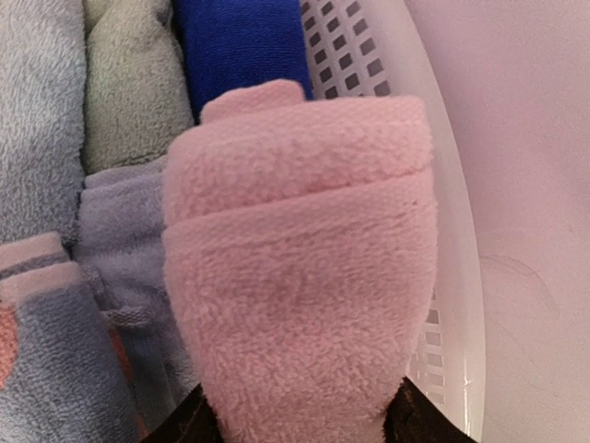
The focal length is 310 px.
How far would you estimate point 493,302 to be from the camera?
0.410 ft

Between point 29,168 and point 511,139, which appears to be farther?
point 511,139

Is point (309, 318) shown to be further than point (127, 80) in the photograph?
No

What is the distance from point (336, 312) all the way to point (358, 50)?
108 millimetres

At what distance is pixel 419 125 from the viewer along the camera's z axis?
61 mm

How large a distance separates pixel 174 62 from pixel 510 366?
0.211 m

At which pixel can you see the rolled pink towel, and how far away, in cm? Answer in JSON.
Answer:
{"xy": [299, 278], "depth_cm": 6.1}

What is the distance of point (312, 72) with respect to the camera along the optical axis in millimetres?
143

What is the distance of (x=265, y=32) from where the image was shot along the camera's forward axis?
0.113 metres

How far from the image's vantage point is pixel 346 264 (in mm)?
61

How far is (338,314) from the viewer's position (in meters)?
0.063

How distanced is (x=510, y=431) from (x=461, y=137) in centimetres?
16.1

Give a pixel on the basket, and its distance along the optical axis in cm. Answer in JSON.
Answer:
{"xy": [447, 278], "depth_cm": 10.8}

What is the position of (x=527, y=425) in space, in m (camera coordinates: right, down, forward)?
(0.121, 0.108, 0.109)

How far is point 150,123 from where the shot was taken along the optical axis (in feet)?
0.351

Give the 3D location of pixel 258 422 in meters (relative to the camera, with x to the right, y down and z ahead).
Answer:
(-0.010, 0.048, 0.064)

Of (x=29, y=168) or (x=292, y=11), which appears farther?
(x=292, y=11)

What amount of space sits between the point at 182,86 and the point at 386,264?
0.108 meters

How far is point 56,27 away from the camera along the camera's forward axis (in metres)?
0.080
